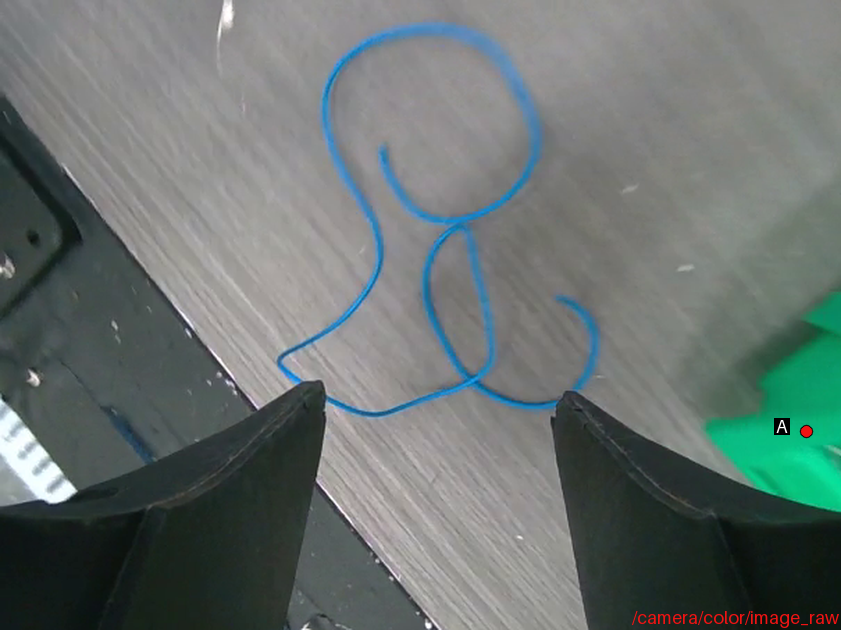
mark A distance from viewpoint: 142 millimetres
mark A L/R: Right
